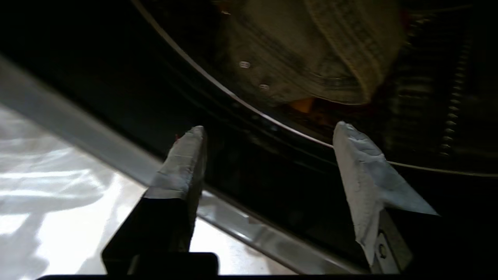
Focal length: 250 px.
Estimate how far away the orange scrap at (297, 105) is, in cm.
28.4
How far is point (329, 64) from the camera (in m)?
0.205
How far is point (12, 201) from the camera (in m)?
0.531
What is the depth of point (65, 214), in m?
0.537
